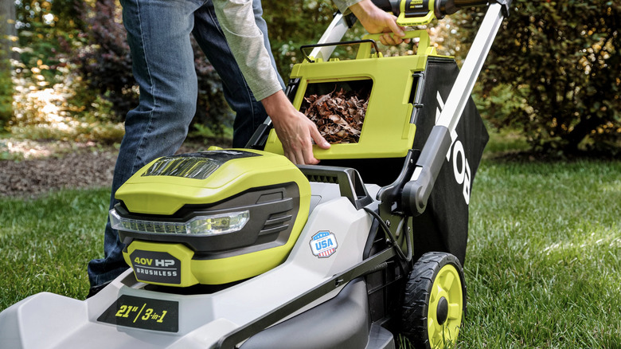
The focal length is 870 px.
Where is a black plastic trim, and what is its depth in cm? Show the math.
Position in the image: (237, 242)
Edge pixels: (119, 237), (296, 213)
Span in the image = √((296 − 119)² + (237 − 213)²) = 179 px
Actual span ≈ 29.7 cm
Depth = focal length × actual span ÷ span in the image = 870 × 29.7 ÷ 179 = 144.4 cm
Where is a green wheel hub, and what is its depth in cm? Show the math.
Position in the image: (445, 307)
Edge pixels: (440, 347), (450, 264)
Span in the image = √((450 − 440)² + (347 − 264)²) = 84 px
Actual span ≈ 16.2 cm
Depth = focal length × actual span ÷ span in the image = 870 × 16.2 ÷ 84 = 167.8 cm
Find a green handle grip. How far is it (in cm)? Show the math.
Position in the image: (408, 36)
Edge pixels: (361, 45), (428, 37)
Span in the image = √((428 − 361)² + (45 − 37)²) = 67 px
Actual span ≈ 14.8 cm
Depth = focal length × actual span ÷ span in the image = 870 × 14.8 ÷ 67 = 192.2 cm
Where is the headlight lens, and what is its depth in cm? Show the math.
Position in the image: (186, 226)
Edge pixels: (113, 225), (247, 221)
Span in the image = √((247 − 113)² + (225 − 221)²) = 134 px
Actual span ≈ 21.7 cm
Depth = focal length × actual span ÷ span in the image = 870 × 21.7 ÷ 134 = 140.9 cm
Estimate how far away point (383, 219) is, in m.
1.62
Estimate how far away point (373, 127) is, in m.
1.76
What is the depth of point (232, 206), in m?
1.42
